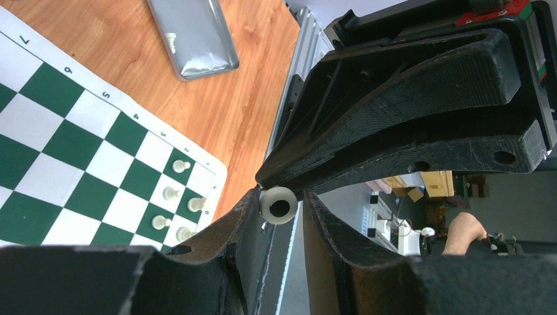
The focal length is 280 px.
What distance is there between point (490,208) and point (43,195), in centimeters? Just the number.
483.4
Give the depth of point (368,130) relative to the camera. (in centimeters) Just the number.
12.3
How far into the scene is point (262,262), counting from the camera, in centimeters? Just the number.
47.0
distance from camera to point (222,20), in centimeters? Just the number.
43.6
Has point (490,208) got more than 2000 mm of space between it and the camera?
Yep.
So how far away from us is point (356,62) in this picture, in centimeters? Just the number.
13.7
